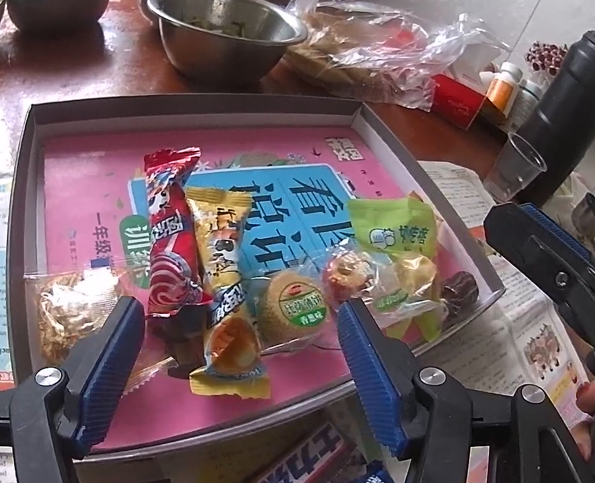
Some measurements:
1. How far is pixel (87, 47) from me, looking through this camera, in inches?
It's roughly 12.6 inches from the lens.
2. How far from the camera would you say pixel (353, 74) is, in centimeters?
Maybe 40.8 centimeters.
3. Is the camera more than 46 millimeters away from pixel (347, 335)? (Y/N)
Y
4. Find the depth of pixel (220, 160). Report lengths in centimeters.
I'd say 26.3 centimeters.
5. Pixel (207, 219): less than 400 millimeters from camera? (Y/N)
Y
